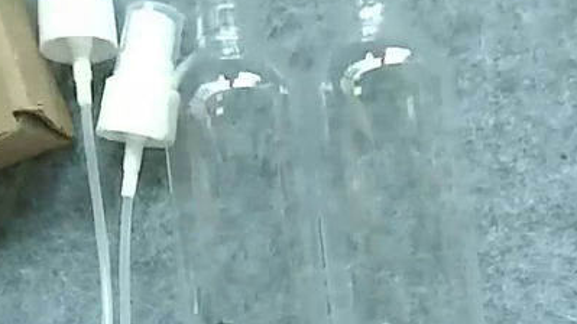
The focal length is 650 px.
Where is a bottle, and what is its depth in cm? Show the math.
Location: (395, 227)
Opposite edges: (321, 178), (459, 161)
Span in the image = sqrt((459 - 321)**2 + (178 - 161)**2) = 139 px
Actual span ~ 4.4 cm
Distance from the camera = focal length * actual span / span in the image = 650 * 4.4 / 139 = 20.6 cm
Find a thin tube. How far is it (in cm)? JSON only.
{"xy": [126, 200], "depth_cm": 20.0}
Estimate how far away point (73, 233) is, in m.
0.21
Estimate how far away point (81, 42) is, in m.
0.19
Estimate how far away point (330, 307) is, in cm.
20.5
